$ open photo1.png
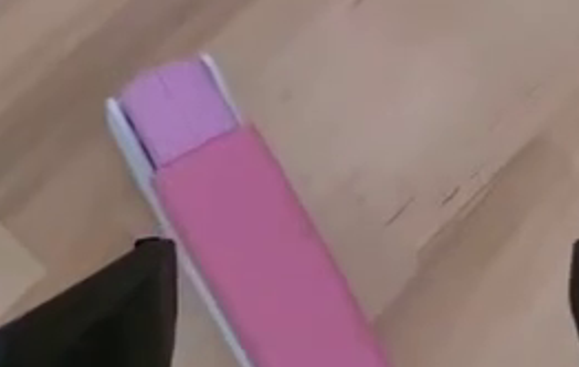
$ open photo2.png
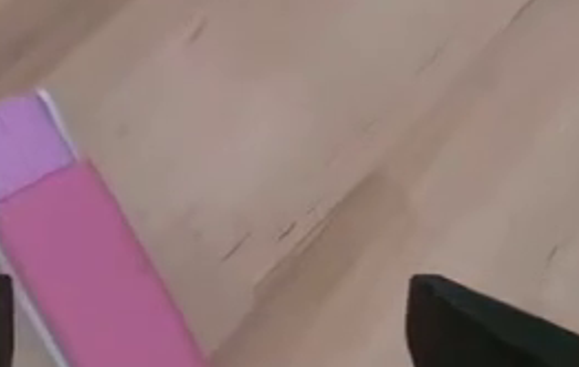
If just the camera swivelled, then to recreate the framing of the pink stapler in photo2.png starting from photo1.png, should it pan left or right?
right
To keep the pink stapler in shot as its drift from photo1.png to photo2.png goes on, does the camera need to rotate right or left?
left
